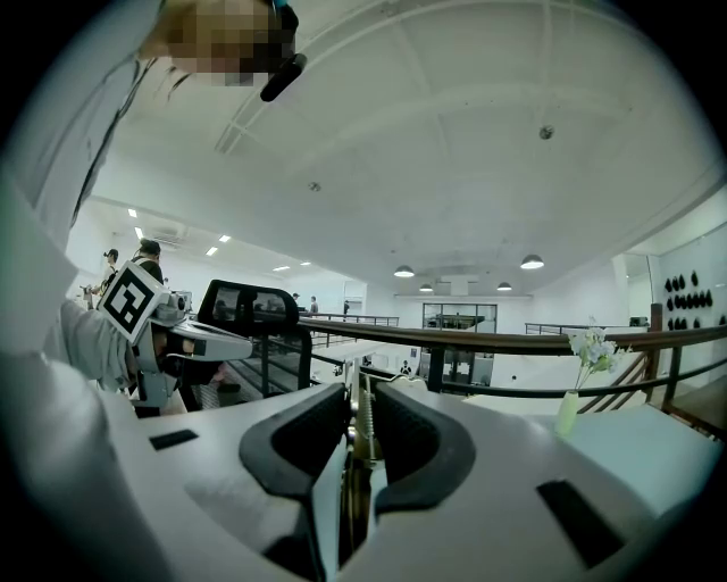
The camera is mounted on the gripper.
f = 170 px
The scene depth at the spot at (469, 207) is 2.80 m.
The spot at (459, 346) is at a depth of 0.60 m.
The distance separating the spot at (243, 372) and the spot at (409, 355) is roughly 6.52 m.
As for the spot at (495, 257) and the spot at (243, 372), the farther away is the spot at (495, 257).
The spot at (469, 207) and the spot at (459, 346) are 3.37 m apart.
In camera coordinates, the spot at (392, 217) has a depth of 3.33 m.
